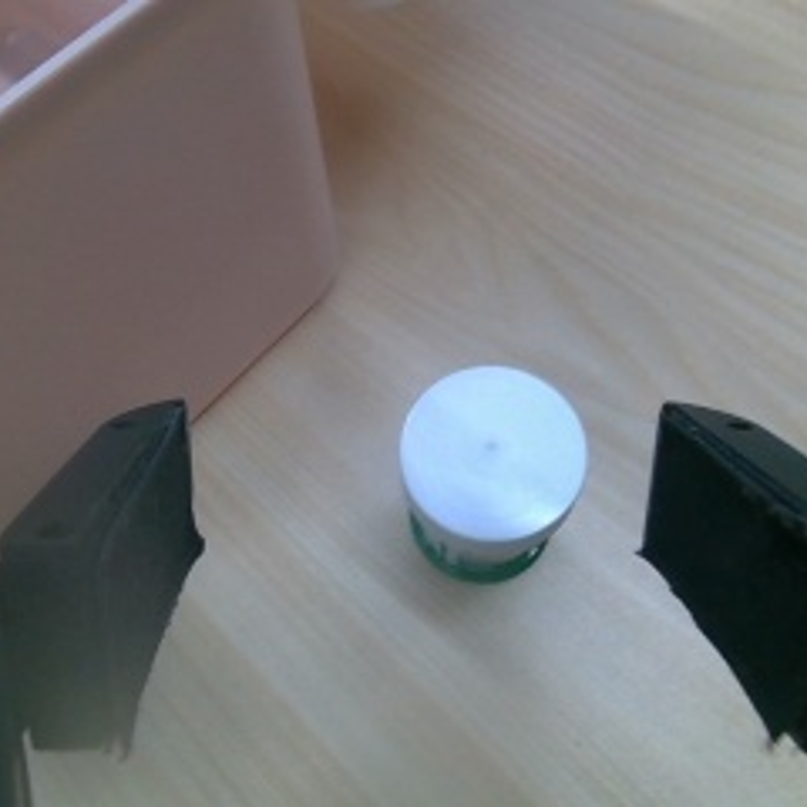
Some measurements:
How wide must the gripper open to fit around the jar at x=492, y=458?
About 4cm, judging by the image.
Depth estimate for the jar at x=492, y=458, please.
The camera is 16cm from the jar at x=492, y=458.
